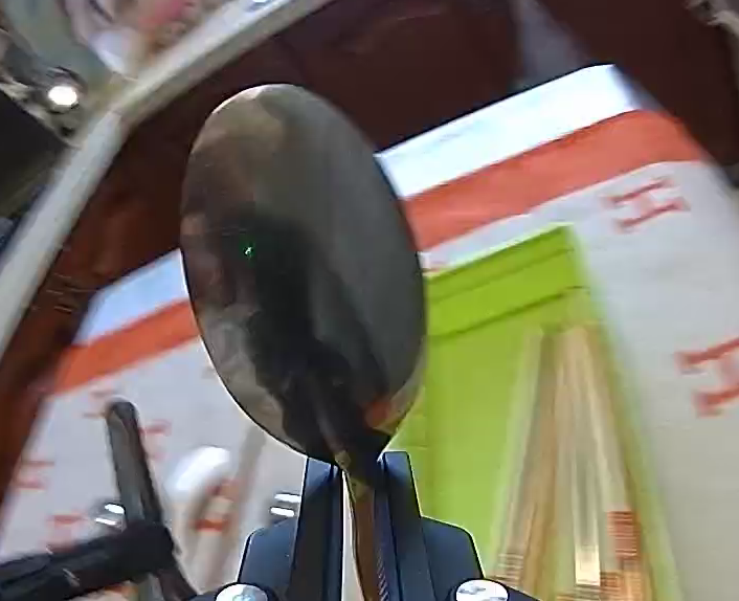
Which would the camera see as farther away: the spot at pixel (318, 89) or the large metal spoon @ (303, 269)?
the spot at pixel (318, 89)
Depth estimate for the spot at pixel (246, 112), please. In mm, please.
90 mm
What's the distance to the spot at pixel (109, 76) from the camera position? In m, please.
1.26 m
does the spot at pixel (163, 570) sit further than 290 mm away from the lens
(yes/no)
no
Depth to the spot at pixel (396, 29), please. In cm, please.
103 cm
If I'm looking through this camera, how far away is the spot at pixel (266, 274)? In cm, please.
9 cm
